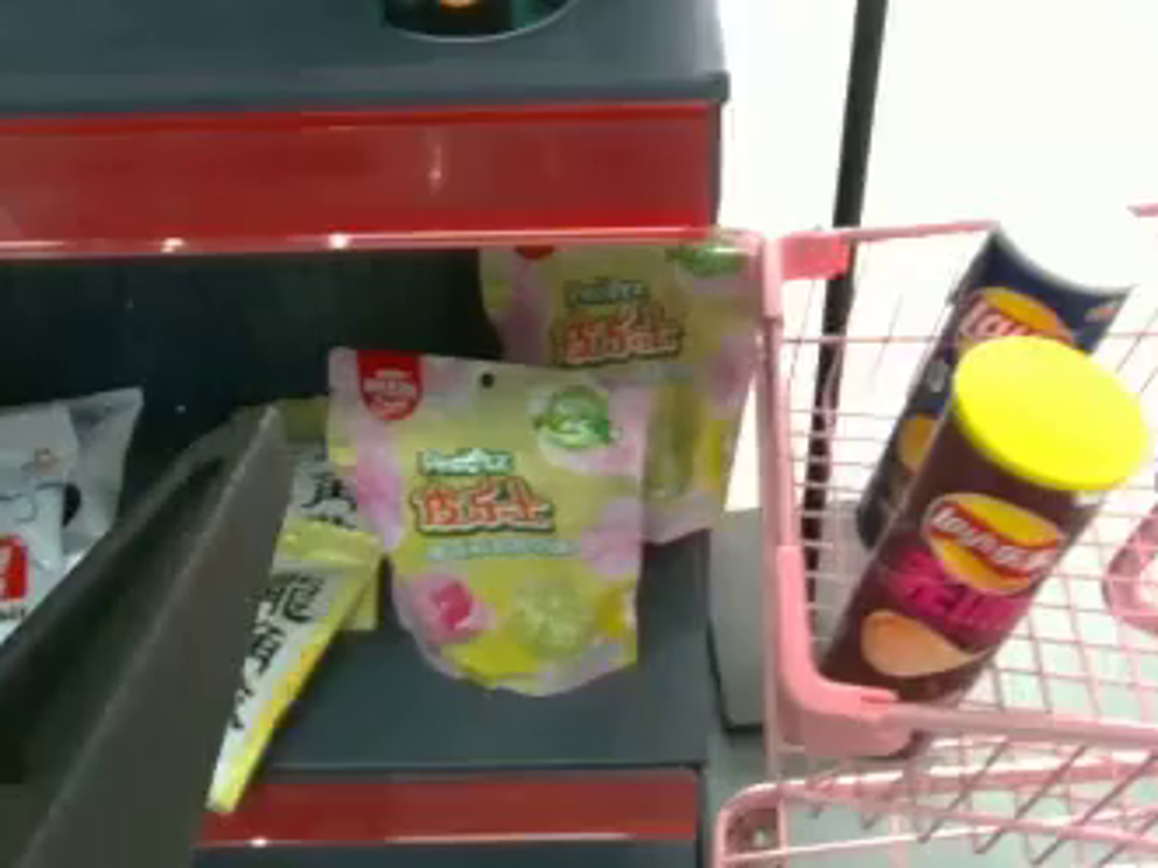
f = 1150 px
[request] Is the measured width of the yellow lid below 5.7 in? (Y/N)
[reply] Y
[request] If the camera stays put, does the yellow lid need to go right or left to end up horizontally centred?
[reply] left
